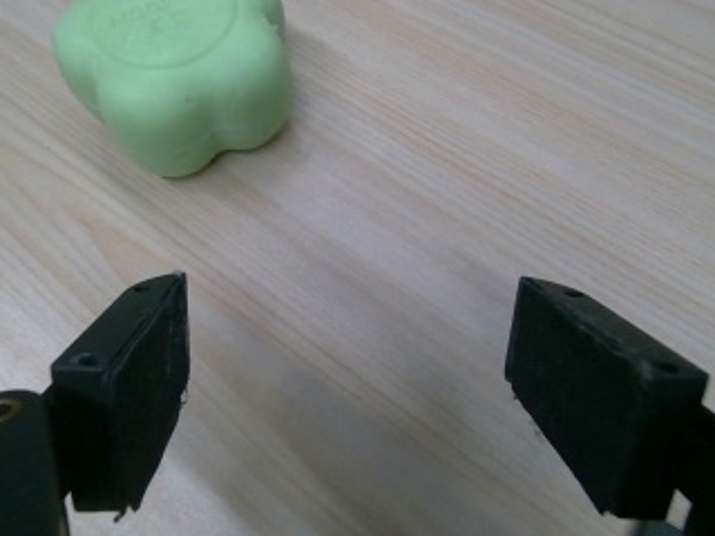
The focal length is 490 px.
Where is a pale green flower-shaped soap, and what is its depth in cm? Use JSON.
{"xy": [175, 63], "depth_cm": 11.9}
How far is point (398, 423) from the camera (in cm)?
12.4
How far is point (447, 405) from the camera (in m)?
0.125
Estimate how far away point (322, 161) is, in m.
0.149
